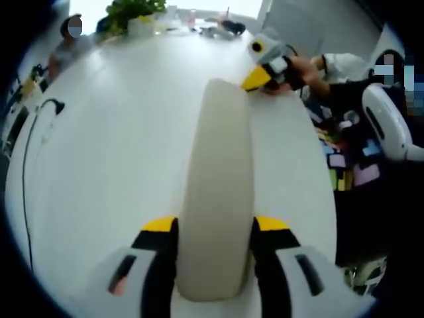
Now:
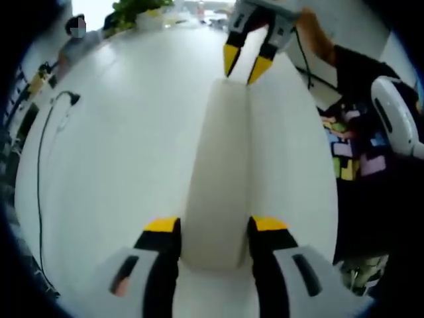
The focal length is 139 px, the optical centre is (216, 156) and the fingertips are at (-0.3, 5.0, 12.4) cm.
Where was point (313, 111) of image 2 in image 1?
[308, 121]
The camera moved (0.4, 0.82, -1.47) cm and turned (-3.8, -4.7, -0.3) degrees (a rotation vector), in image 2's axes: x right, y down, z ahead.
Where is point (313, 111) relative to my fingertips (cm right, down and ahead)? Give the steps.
Match in image 1: (308, 121)
Lens distortion: too large to triangulate
Depth ≈ 22.0 cm
Right of the camera ≈ 19.8 cm
Down from the camera ≈ -9.2 cm
Offset = (right, down, depth) − fingertips = (19.8, -9.2, 22.0) − (-0.3, 5.0, 12.4) = (20.1, -14.2, 9.6) cm
Between the fingers? no
